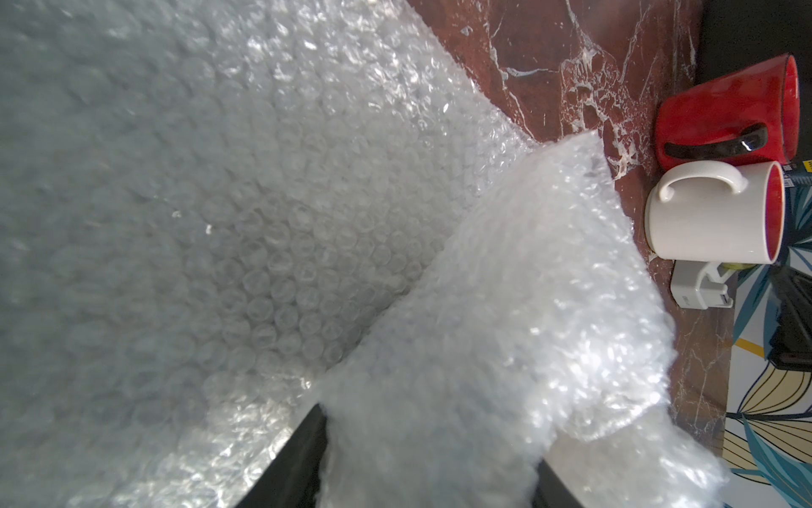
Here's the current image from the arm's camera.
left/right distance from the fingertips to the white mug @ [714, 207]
right: 278 millimetres

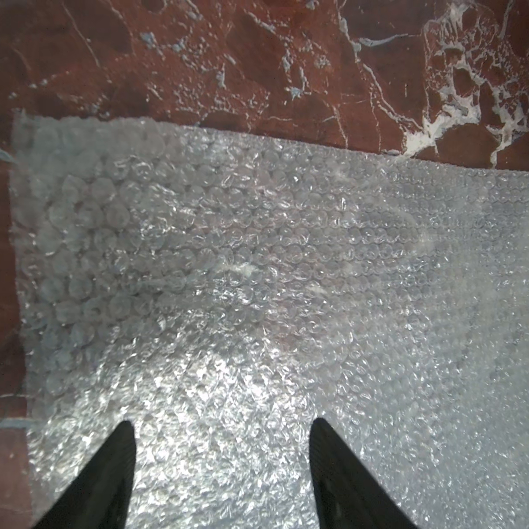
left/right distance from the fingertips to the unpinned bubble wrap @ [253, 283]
right: 18 millimetres

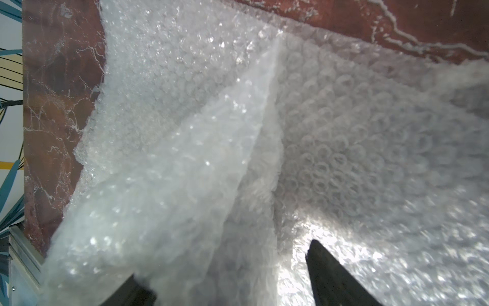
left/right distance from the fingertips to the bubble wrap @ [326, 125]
right: 57 millimetres

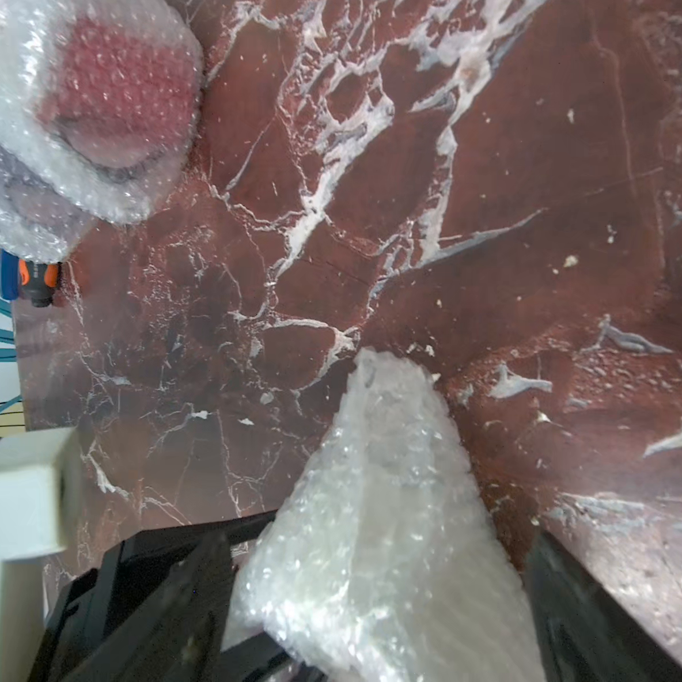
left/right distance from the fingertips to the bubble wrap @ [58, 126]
left: 173 millimetres

